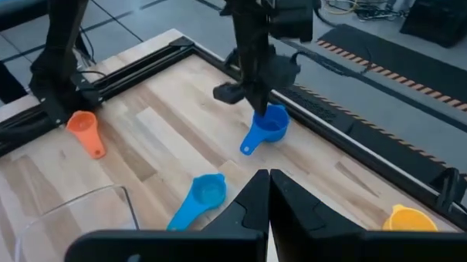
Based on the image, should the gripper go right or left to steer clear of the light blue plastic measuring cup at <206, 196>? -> right
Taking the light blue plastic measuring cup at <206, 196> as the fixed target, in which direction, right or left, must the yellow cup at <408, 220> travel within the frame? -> left
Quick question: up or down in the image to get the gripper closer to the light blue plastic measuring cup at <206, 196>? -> down
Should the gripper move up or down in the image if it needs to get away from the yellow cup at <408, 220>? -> up
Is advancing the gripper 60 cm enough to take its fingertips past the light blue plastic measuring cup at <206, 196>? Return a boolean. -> true
